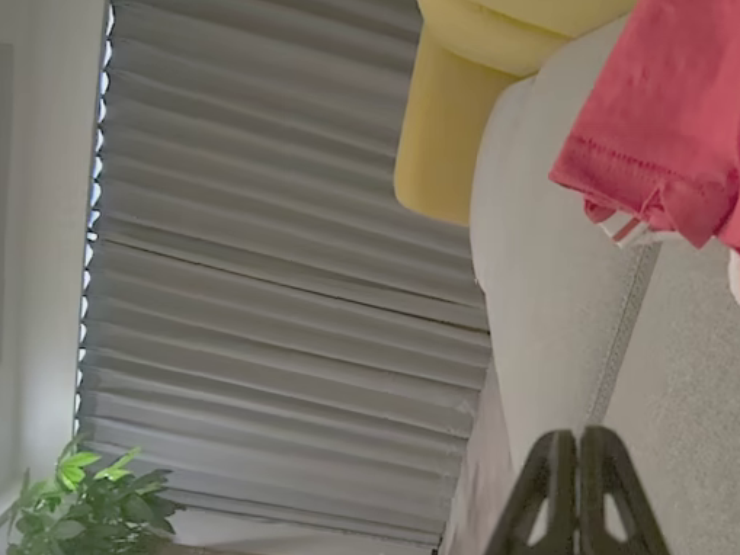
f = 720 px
Prompt: Judge whether point (233, 159) lies more than 600 cm away from the camera.
Response: nope

Prompt: depth from camera for point (285, 331)
Response: 396 cm

Prompt: what is distance of point (131, 359) to the camera
Response: 410 cm

